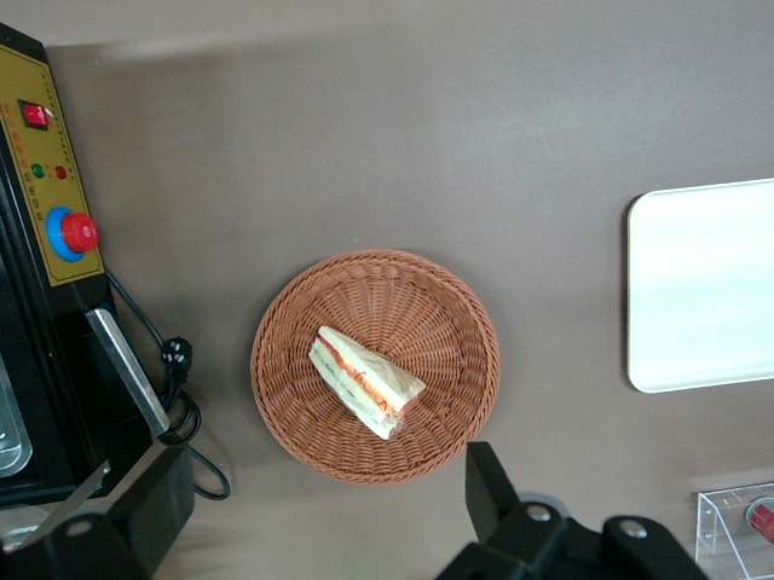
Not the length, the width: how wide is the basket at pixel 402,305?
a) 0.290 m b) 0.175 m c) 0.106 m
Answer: a) 0.290 m
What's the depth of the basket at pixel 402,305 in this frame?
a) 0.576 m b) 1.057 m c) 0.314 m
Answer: a) 0.576 m
